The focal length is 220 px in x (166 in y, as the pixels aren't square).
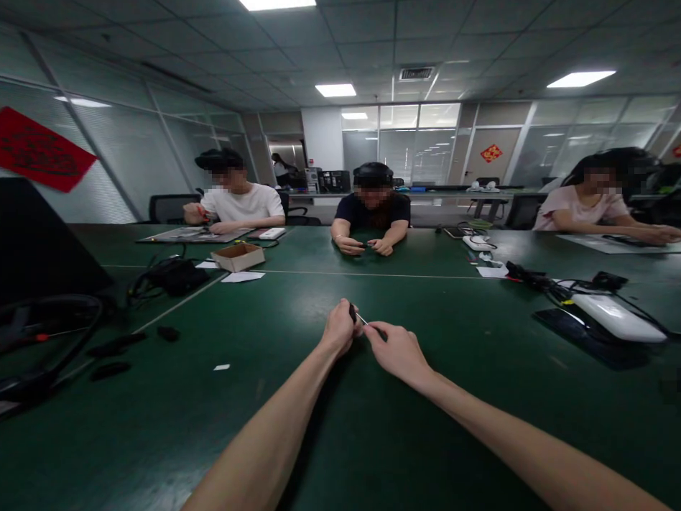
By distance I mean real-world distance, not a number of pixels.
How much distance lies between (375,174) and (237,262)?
725 millimetres

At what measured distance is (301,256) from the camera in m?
0.864

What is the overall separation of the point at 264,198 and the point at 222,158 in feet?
1.057

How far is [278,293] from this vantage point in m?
0.640

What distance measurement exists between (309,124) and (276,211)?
5.038 meters

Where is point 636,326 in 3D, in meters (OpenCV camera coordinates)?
(0.573, 0.182, 0.368)

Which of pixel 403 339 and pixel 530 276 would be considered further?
pixel 530 276

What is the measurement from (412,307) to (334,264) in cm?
36.0

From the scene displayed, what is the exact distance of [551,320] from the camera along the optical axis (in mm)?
429

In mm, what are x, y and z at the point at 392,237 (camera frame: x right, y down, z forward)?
(214, -96, 899)

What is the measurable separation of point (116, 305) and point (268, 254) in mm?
437

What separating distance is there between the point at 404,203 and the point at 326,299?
2.785 ft

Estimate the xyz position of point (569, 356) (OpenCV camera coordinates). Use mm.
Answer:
(397, 233, 343)

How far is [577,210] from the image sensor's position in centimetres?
114.1

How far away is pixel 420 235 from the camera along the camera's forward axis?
1.053 meters

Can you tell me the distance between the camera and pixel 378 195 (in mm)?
1014

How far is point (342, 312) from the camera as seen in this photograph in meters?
0.407

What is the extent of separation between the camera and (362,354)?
39.5 centimetres

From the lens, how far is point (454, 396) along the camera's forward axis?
0.788 ft
